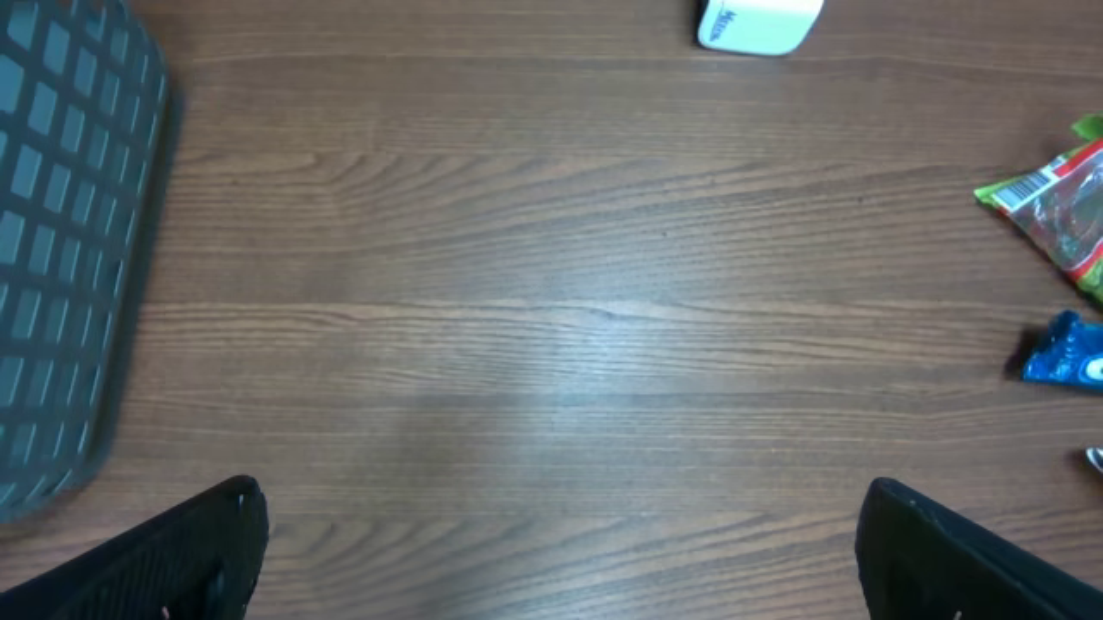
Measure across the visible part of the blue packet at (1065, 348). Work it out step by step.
Real size ≈ 5.4 cm
Edge pixels: (1062, 383), (1069, 313)
Apparent size = √((1069 - 1062)² + (383 - 313)²) = 70 px
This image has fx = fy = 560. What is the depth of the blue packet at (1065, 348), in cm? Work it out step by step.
Distance = focal length × real size / apparent size = 560 × 5.4 / 70 = 43.2 cm
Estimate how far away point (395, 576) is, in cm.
40.1
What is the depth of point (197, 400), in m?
0.413
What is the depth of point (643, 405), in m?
0.431
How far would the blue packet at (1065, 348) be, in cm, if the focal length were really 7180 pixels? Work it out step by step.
Distance = focal length × real size / apparent size = 7180 × 5.4 / 70 = 553.9 cm
